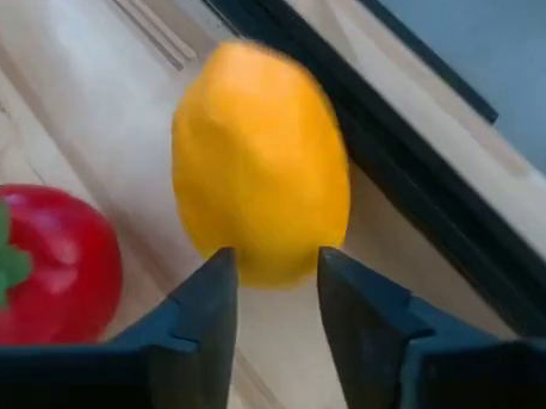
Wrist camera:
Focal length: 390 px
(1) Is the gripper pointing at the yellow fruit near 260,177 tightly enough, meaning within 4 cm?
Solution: Yes
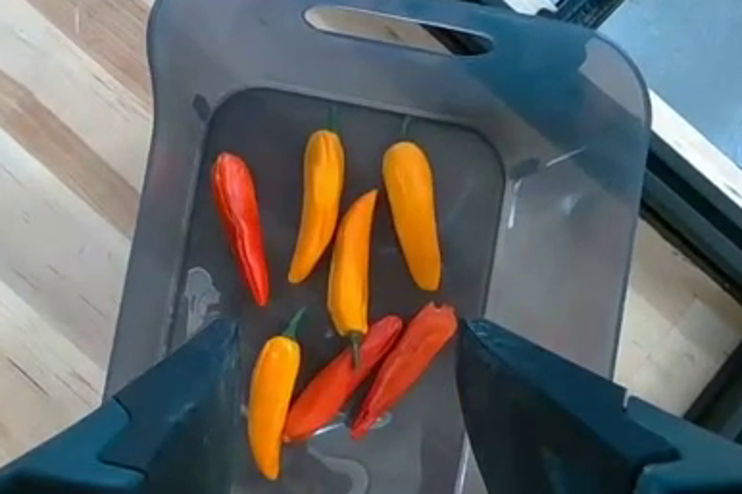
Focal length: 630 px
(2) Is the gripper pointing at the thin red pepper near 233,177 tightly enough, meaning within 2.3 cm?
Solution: No
